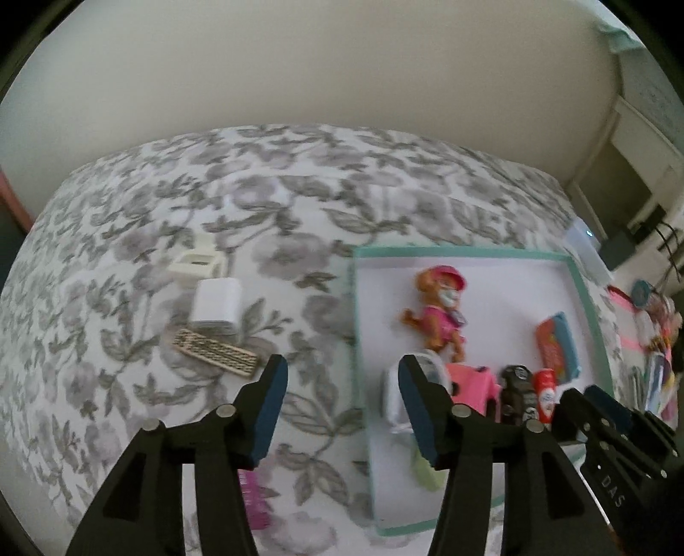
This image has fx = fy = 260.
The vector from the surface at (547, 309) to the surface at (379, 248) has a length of 8 inches.
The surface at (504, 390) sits 7 inches from the camera.
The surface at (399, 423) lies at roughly 6 inches from the camera.
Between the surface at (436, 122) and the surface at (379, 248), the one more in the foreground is the surface at (379, 248).
